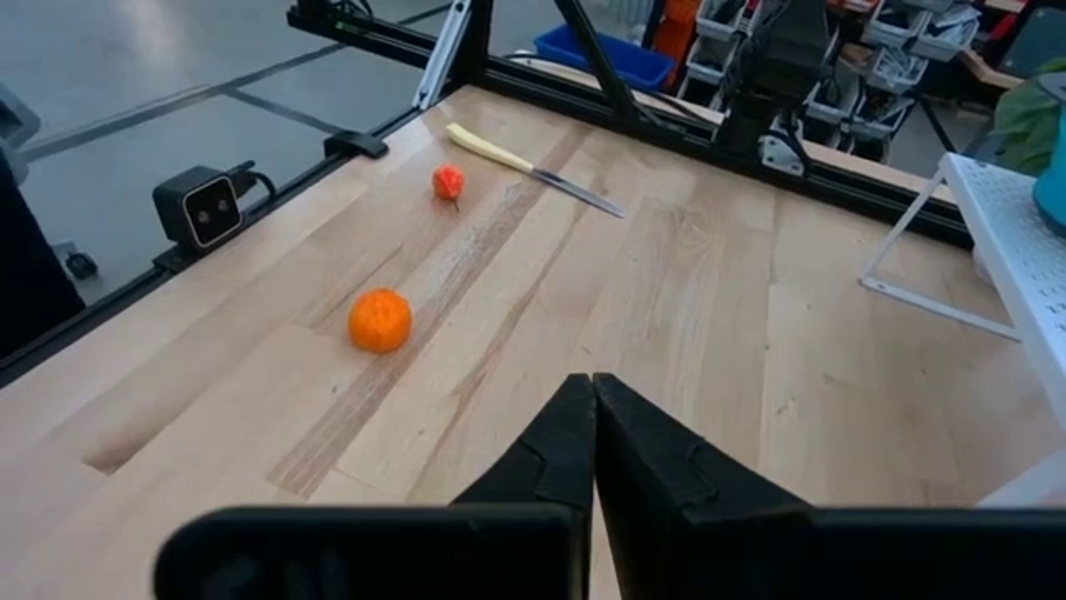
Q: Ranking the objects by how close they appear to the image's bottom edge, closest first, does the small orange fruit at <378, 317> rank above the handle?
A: yes
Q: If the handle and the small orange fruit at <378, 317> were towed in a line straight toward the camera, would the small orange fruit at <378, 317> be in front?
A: yes
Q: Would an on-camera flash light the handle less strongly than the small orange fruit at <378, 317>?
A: yes
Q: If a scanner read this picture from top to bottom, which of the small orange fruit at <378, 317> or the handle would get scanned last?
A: the small orange fruit
